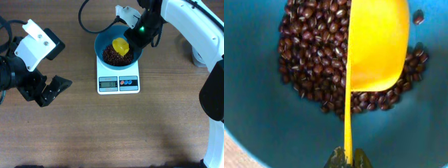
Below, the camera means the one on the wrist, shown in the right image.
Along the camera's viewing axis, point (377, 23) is 4.0 inches out.
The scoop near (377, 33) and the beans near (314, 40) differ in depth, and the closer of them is the scoop.
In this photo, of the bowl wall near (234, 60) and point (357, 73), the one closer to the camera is point (357, 73).
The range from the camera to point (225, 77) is 5.6 inches.
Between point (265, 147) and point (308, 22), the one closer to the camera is point (265, 147).
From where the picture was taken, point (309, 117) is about 6.8 inches away.
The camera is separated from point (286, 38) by 6.7 inches.
